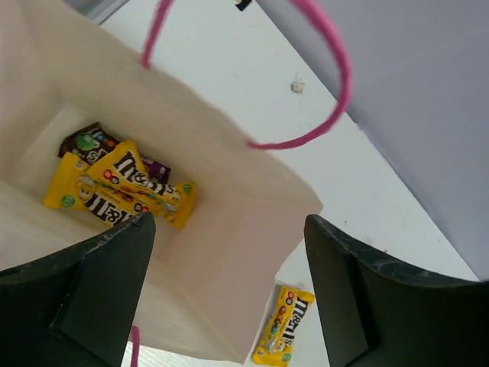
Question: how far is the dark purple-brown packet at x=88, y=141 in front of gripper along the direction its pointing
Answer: Approximately 0.186 m.

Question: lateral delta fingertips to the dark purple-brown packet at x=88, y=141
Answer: Left by 0.178 m.

